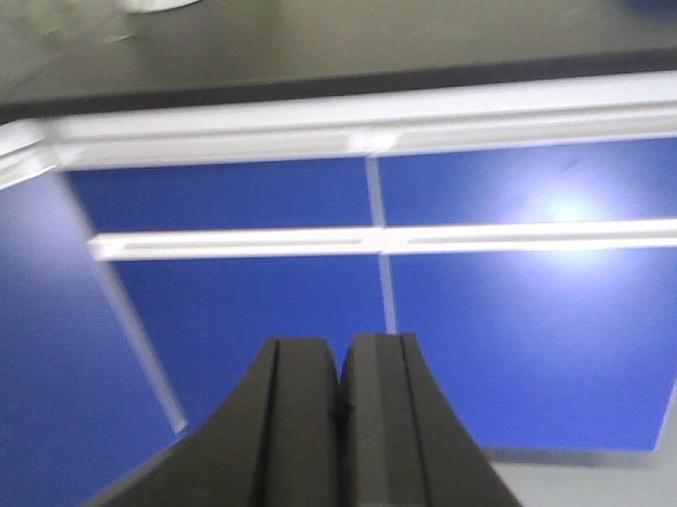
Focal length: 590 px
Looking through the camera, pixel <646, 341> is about 78.6 cm away.
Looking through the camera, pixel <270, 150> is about 66.5 cm away.
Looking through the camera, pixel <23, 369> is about 78.9 cm away.
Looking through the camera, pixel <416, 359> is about 10.8 cm away.
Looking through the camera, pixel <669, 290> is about 72.4 cm away.
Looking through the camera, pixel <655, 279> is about 71.5 cm away.
